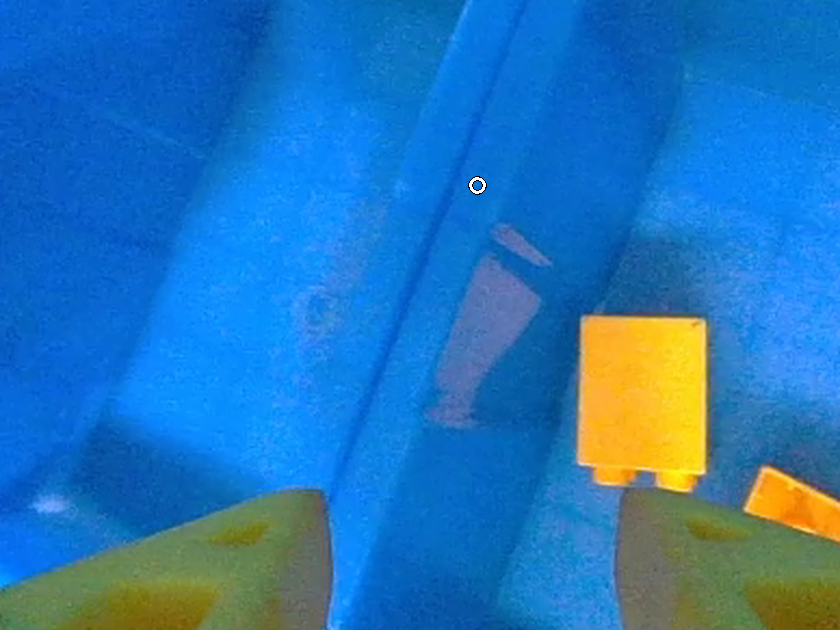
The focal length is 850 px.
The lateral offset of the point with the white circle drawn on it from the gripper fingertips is 0.2 cm right.
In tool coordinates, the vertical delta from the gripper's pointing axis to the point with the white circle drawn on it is 0.8 cm up.
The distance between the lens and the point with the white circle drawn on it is 15.7 cm.
